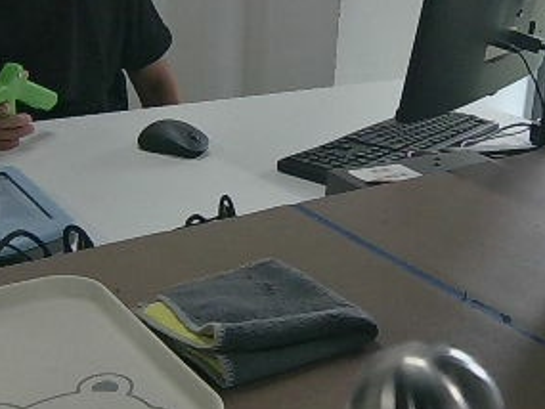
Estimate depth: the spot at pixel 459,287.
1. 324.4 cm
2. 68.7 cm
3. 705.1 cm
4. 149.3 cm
2
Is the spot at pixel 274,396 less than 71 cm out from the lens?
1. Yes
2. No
1
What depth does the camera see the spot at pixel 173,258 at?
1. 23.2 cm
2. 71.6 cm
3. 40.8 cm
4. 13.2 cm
2
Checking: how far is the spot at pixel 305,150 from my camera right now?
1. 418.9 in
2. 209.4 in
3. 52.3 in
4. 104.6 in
3
